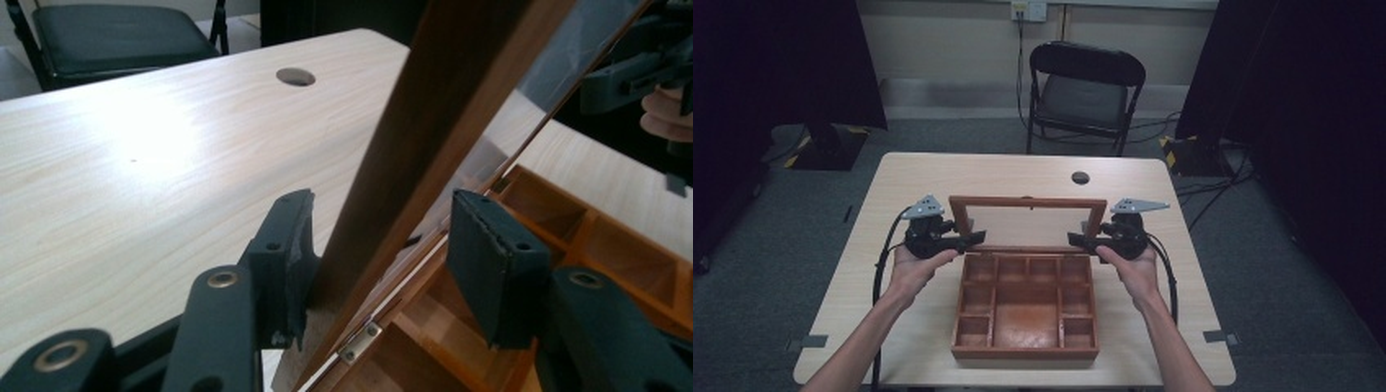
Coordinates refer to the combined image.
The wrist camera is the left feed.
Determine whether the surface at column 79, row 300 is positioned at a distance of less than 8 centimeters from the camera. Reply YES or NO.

NO.

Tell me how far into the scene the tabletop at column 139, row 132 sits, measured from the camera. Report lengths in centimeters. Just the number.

31.7

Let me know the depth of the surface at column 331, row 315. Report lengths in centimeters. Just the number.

7.7

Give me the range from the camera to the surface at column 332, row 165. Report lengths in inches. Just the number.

13.2

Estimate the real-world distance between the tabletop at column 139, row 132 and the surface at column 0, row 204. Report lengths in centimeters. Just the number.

11.1

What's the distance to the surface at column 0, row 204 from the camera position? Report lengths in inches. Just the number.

9.4

